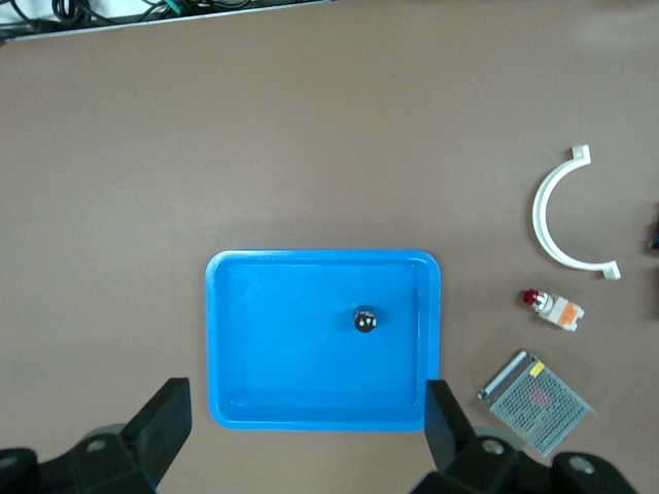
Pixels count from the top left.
What's the forward offset of the blue tray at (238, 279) from the fingertips along the tool axis?
16.9 in.

Does reaching the blue tray mean moving the hand left or right?
Left.

